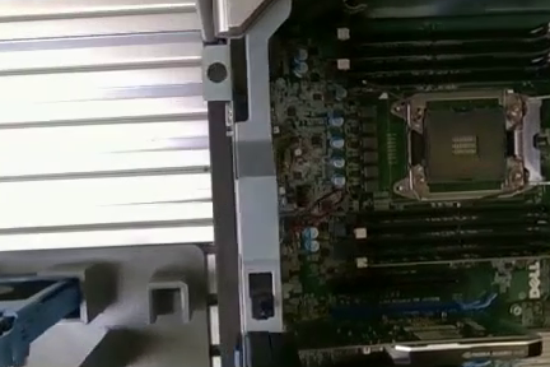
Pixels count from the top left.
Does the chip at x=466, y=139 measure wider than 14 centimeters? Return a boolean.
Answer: false
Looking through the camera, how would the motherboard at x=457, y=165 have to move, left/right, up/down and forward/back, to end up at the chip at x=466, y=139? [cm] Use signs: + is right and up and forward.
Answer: (0.6, 1.8, -0.1)
